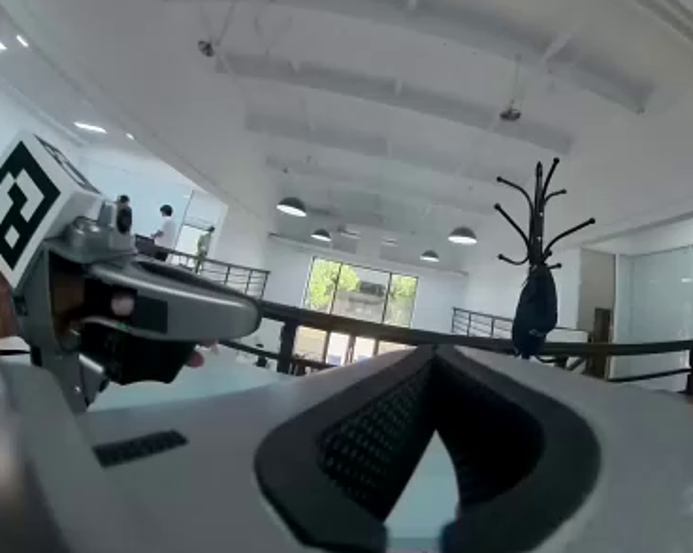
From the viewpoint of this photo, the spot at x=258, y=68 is 3.42 metres away.
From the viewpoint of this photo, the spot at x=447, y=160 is 4.48 metres away.
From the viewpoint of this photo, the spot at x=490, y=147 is 3.68 metres away.
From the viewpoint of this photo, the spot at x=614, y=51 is 1.32 metres away.
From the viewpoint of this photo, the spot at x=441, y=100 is 3.15 metres away.
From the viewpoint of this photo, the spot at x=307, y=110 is 4.19 metres away.
